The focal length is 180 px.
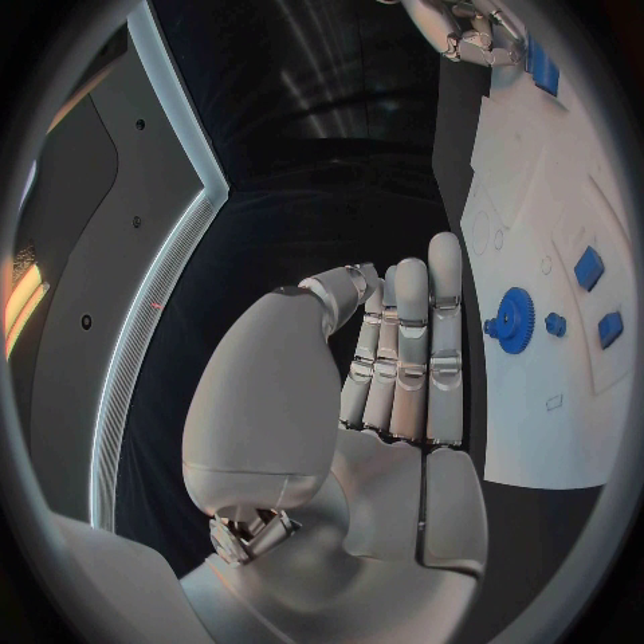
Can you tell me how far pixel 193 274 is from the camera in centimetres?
104.4

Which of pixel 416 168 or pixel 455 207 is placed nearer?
pixel 455 207

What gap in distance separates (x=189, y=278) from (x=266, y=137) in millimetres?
974

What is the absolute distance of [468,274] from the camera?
0.970 ft

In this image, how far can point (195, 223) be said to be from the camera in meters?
1.133

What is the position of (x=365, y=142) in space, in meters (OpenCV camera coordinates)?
(0.266, -0.935, 0.942)

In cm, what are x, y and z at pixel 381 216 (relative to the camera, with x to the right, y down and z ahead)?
(29.4, -43.8, 84.8)

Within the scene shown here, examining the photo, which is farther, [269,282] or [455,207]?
[269,282]

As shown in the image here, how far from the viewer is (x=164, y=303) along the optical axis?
1.007 meters

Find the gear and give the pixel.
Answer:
[513,318]

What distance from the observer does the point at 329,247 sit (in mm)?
847

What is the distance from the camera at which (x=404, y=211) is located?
32.74 inches

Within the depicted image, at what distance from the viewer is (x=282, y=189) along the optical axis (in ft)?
3.637

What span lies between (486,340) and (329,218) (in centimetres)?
87.5

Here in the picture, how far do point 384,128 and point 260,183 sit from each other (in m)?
0.952

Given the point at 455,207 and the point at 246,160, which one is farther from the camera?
the point at 246,160

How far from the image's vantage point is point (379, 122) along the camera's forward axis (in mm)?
834

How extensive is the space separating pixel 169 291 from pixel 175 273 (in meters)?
0.118
